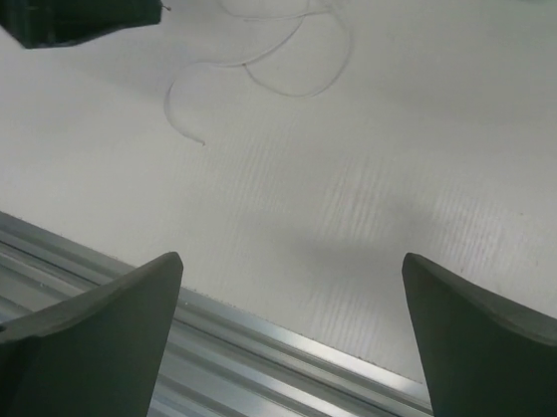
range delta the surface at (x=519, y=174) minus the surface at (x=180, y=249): -7.4 cm.
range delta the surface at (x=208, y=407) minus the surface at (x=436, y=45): 4.4 cm.
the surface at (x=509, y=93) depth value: 25.9 cm.
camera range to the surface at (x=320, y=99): 29.8 cm.
